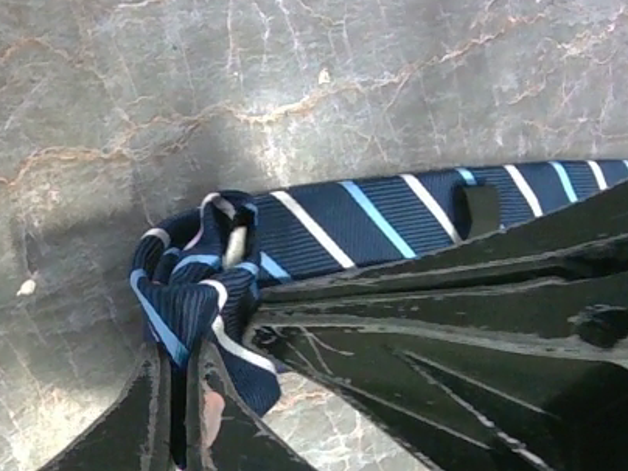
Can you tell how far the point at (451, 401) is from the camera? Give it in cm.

15.6cm.

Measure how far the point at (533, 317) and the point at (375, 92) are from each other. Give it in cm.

10.7cm.

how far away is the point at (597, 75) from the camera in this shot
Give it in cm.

29.3cm.

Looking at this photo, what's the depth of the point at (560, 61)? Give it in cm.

27.7cm.

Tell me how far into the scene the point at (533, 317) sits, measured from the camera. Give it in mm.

133mm.

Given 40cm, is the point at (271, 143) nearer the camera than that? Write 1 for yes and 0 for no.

1

